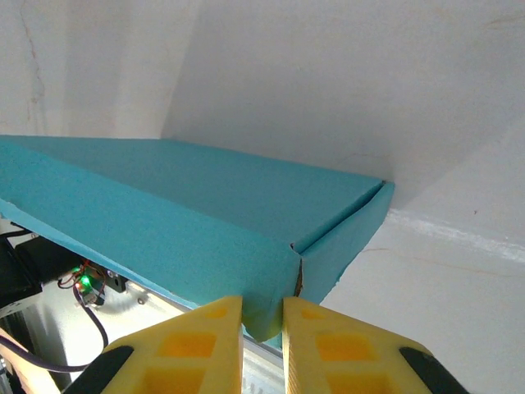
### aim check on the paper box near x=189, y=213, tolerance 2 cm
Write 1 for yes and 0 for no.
0

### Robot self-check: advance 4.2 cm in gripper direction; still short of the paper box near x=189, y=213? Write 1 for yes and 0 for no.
0

